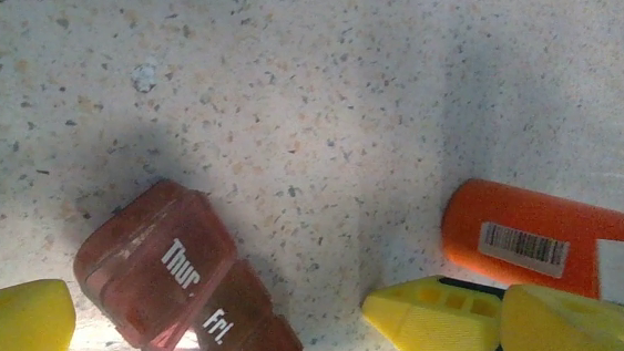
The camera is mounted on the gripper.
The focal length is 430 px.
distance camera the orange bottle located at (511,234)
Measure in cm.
21.0 cm
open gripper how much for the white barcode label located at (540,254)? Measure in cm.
1.7 cm
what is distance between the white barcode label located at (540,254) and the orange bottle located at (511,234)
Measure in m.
0.015 m
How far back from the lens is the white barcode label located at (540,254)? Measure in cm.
19.9 cm
